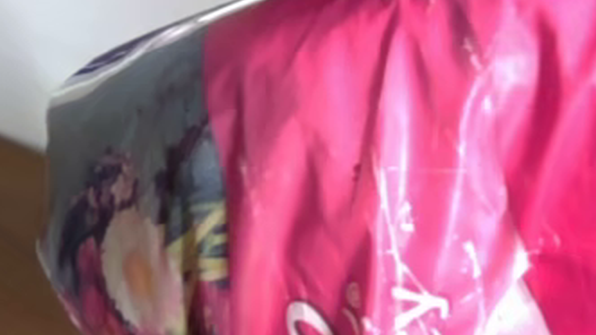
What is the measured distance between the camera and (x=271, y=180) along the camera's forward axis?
6.3 cm

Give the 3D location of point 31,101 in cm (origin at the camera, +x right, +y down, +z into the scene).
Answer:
(-28.1, -7.0, 60.5)

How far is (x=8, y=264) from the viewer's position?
0.560m

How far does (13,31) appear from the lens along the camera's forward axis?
0.545 meters

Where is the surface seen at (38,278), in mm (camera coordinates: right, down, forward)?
(-264, 113, 573)

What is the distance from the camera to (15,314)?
0.534 metres

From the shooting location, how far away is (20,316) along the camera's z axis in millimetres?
536

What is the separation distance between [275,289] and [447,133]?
0.025 m

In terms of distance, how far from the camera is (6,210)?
1.950 ft

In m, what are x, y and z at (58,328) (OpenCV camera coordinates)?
(-0.236, 0.159, 0.553)

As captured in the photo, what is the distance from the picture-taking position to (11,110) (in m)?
0.610

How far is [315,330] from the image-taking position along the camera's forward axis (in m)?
0.062

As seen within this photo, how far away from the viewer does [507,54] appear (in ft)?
0.207
